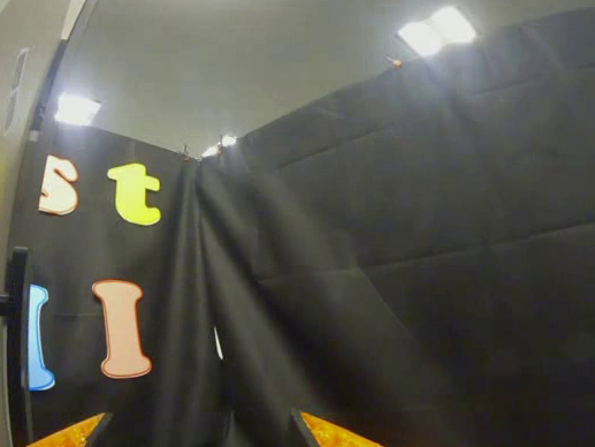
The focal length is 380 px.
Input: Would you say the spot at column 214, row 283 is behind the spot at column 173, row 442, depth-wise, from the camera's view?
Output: yes
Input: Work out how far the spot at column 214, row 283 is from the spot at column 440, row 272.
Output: 78.9 centimetres
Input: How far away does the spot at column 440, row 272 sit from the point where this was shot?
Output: 73.4 centimetres
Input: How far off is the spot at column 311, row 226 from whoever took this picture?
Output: 100.4 centimetres
